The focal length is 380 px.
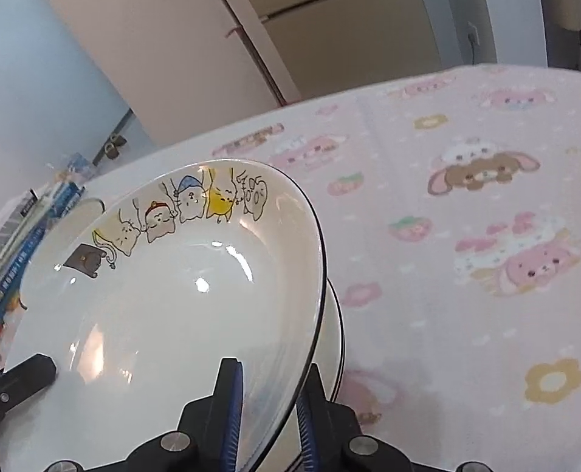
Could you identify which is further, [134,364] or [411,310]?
[411,310]

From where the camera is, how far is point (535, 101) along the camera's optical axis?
1.000 ft

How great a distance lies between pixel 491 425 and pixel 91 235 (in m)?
0.259

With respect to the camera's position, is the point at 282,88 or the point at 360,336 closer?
the point at 360,336

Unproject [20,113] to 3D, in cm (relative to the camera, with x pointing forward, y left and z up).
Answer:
(226.5, 207.8, 103.3)

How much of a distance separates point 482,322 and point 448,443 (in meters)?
0.073

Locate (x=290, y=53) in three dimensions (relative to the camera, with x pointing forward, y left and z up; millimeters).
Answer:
(1148, -9, 613)

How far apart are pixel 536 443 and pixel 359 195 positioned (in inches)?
8.96

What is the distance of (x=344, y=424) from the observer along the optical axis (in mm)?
83

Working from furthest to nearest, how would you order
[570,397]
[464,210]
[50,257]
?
1. [50,257]
2. [464,210]
3. [570,397]

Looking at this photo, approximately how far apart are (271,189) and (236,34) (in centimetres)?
139.1

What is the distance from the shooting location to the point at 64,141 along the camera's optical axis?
2682mm

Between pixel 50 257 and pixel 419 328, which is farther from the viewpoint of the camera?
pixel 50 257

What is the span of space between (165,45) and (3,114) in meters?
1.671

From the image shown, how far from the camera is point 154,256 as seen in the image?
0.687ft

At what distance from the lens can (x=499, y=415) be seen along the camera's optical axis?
0.155 meters

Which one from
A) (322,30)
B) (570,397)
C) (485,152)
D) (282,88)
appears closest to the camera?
(570,397)

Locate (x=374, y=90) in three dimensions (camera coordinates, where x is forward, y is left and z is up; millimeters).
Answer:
(423, -102, 177)

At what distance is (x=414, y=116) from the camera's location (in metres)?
0.357

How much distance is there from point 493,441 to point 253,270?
15.0 cm

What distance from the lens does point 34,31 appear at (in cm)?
239.6

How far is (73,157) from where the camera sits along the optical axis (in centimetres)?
266.5

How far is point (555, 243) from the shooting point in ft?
0.673
